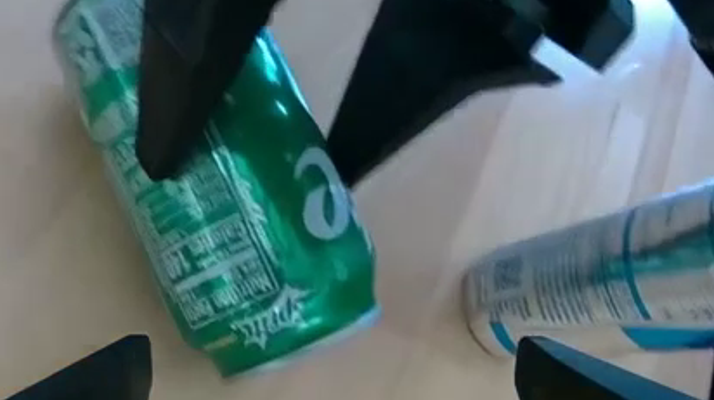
Sighting down the gripper, is the green Sprite can near (252, 234) within 0.3 in of that line? Return a boolean. -> False
